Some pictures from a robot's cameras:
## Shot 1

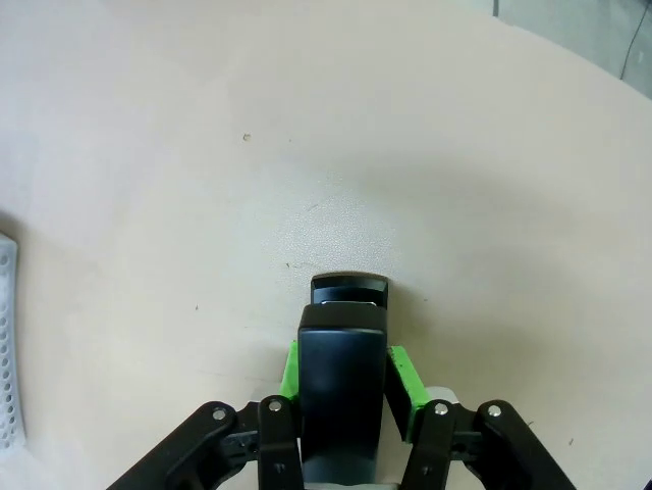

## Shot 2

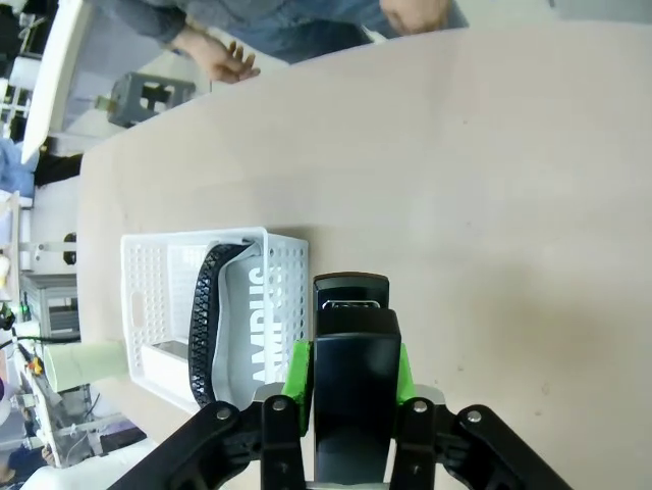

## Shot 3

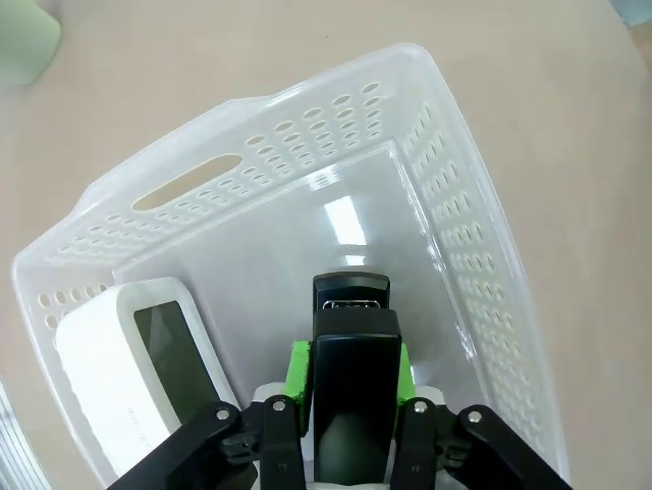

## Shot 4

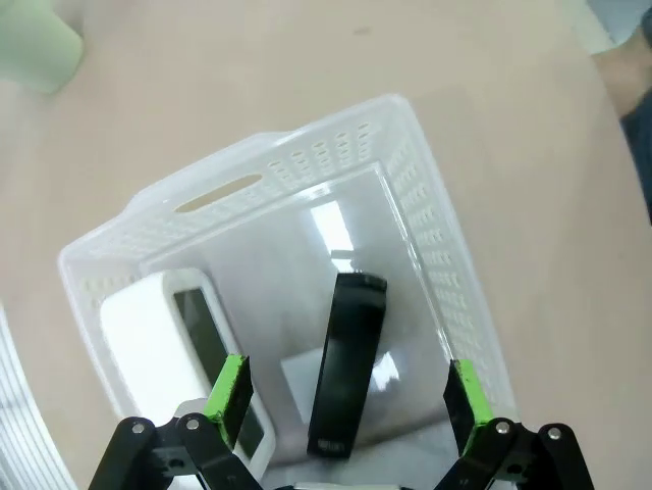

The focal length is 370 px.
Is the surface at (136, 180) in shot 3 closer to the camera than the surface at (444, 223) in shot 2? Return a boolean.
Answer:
True
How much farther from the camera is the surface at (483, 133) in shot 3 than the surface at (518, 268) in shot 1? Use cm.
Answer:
2.8 centimetres
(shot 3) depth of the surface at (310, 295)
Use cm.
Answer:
Approximately 18.8 centimetres
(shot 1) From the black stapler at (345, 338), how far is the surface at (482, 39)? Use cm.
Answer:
Approximately 14.0 centimetres
